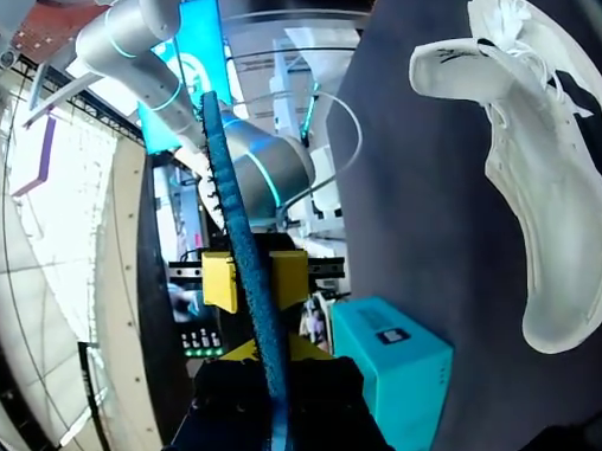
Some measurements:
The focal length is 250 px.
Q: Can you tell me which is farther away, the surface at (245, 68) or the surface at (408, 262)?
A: surface at (245, 68)
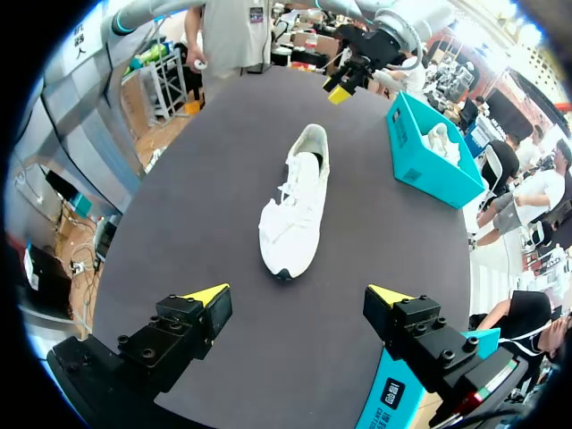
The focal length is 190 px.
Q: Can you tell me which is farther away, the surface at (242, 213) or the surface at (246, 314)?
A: surface at (242, 213)
